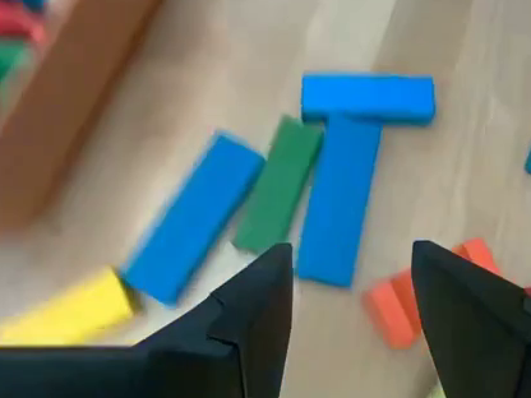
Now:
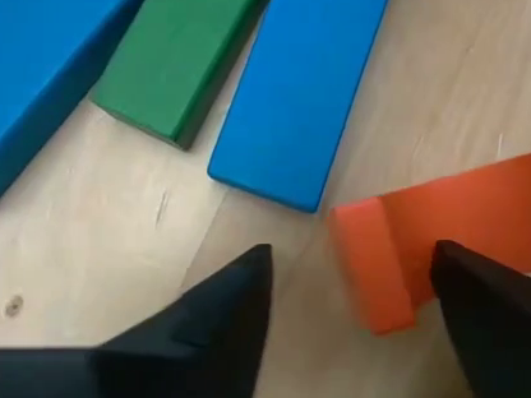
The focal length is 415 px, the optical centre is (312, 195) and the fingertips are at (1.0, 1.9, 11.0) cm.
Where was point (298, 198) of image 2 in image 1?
[339, 280]
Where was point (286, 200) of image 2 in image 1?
[333, 282]
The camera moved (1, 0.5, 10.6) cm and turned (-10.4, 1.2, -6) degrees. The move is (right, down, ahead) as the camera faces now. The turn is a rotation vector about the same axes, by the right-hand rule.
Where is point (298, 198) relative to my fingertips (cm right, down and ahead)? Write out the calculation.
Match in image 1: (339, 280)
Lens distortion: small
Corrected for the turn = (339, 280) rotated by (10.4, -1.2, 6) degrees = (325, 205)
Parallax in x = 325 - 298 = 27 px
Pixels from centre = 325 - 312 = 13 px
Depth = (focal length * move right - pixels from centre * move ahead) / parallax = (415 * 1 - 13 * 10.6) / 27 = (415 - 137.8) / 27 = 277.2 / 27 = 10.3 cm
Right of the camera = (x - centre x) * depth / focal length = (298 - 312) * 10.3 / 415 = -0.3 cm
Down from the camera = (y - centre y) * depth / focal length = (198 - 195) * 10.3 / 415 = 0.1 cm
From the fingertips = (right, down, depth) - fingertips = (-0.3, 0.1, 10.3) - (1.0, 1.9, 11.0) = (-1.3, -1.8, -0.7) cm
Would closing now pinch that exact spot? no
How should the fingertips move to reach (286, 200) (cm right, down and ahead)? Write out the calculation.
Match in image 1: (333, 282)
Lens distortion: small
Corrected for the turn = (333, 282) rotated by (10.4, -1.2, 6) degrees = (319, 207)
Parallax in x = 319 - 286 = 33 px
Pixels from centre = 319 - 312 = 7 px
Depth = (focal length * move right - pixels from centre * move ahead) / parallax = (415 * 1 - 7 * 10.6) / 33 = (415 - 74.2) / 33 = 340.8 / 33 = 10.3 cm
Right of the camera = (x - centre x) * depth / focal length = (286 - 312) * 10.3 / 415 = -0.6 cm
Down from the camera = (y - centre y) * depth / focal length = (200 - 195) * 10.3 / 415 = 0.1 cm
From the fingertips = (right, down, depth) - fingertips = (-0.6, 0.1, 10.3) - (1.0, 1.9, 11.0) = (-1.6, -1.8, -0.7) cm
Would closing now pinch that exact spot? no
